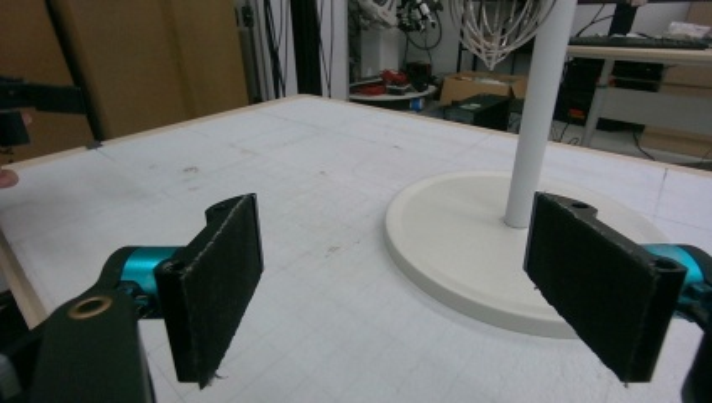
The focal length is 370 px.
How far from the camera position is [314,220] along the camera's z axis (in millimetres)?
322

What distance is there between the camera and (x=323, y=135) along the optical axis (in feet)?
1.748

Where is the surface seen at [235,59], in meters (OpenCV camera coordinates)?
(-0.691, -0.814, 2.095)

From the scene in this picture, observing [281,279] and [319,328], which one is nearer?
[319,328]

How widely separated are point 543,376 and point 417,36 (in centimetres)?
370.0

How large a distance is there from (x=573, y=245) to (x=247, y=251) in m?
0.079

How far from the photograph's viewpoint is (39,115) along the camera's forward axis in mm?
1612

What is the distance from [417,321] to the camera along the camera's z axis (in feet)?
0.716

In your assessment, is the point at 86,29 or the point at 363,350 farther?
the point at 86,29

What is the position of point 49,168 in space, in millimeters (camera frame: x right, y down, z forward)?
(-377, -40, 445)

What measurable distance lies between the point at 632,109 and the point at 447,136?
1.633m

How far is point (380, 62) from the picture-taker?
314.6 cm

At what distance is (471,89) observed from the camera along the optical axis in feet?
8.331

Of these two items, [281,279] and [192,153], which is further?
[192,153]

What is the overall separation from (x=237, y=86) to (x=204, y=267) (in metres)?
2.299

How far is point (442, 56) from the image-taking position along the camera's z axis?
342.7cm

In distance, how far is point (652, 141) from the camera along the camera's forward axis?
7.276ft
